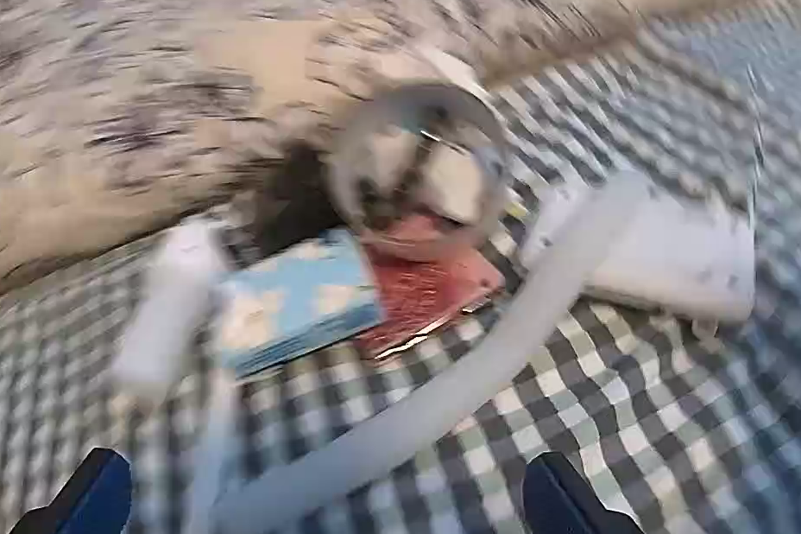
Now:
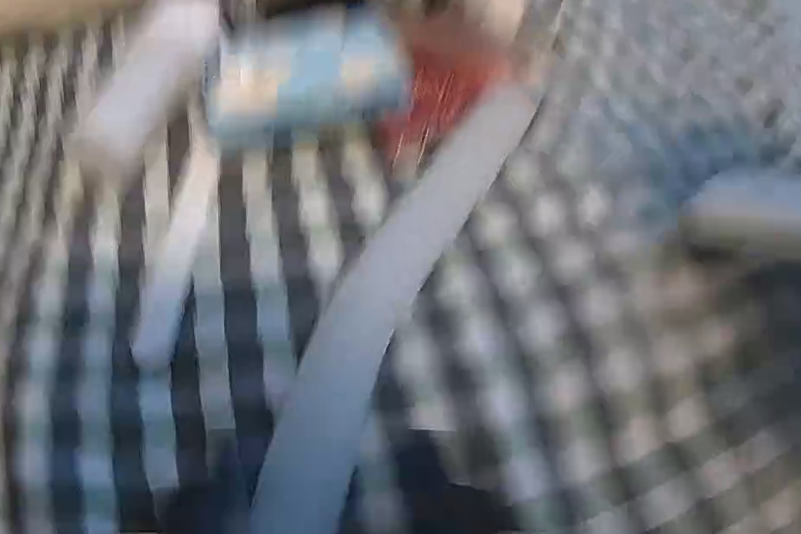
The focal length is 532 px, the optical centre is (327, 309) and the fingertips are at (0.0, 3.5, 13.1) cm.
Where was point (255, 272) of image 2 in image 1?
[273, 476]
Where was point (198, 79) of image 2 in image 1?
[210, 308]
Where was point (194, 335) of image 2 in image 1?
[229, 532]
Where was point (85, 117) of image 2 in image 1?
[122, 348]
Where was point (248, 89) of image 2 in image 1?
[247, 325]
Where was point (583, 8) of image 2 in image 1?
[548, 148]
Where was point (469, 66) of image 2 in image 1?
[437, 263]
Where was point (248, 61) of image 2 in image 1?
[245, 298]
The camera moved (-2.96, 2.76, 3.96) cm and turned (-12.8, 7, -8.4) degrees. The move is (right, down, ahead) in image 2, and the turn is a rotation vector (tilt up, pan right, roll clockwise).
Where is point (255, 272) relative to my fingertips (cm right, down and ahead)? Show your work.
In image 1: (273, 476)
Lens distortion: too large to triangulate
Depth by eye ≈ 16.1 cm
Right of the camera = (x - centre x) × depth / focal length = (255 - 327) × 16.1 / 532 = -2.2 cm
Down from the camera = (y - centre y) × depth / focal length = (272 - 309) × 16.1 / 532 = -1.1 cm
From the fingertips = (right, down, depth) - fingertips = (-2.2, -1.1, 16.1) - (0.0, 3.5, 13.1) = (-2.2, -4.6, 3.0) cm
Between the fingers? no
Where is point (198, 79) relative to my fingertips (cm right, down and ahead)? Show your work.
In image 1: (210, 308)
Lens distortion: too large to triangulate
Depth by eye ≈ 20.1 cm
Right of the camera ≈ -5.4 cm
Down from the camera ≈ -9.5 cm
From the fingertips = (right, down, depth) - fingertips = (-5.4, -9.5, 20.1) - (0.0, 3.5, 13.1) = (-5.4, -13.0, 7.0) cm
Between the fingers? no
